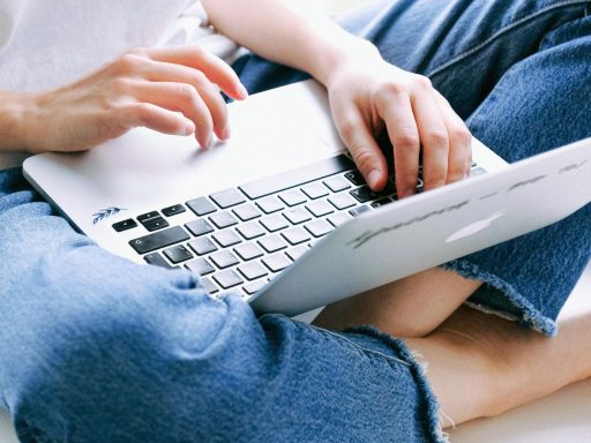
- What is the depth value of the keyboard key at pixel column 297, row 177? Report lengths in centimeters. Digits only.
= 118.1
- Report the depth value at the laptop keyboard. Report lengths in centimeters. Digits only.
= 113.5
- What's the as-the-crow-flies distance from the laptop keyboard at pixel column 257, row 224 to the keyboard key at pixel column 297, row 177? Report lengths in centimeters. Digits only.
= 6.6
- Estimate depth: pixel column 366, row 128. Report lengths in centimeters. Digits only.
= 121.0
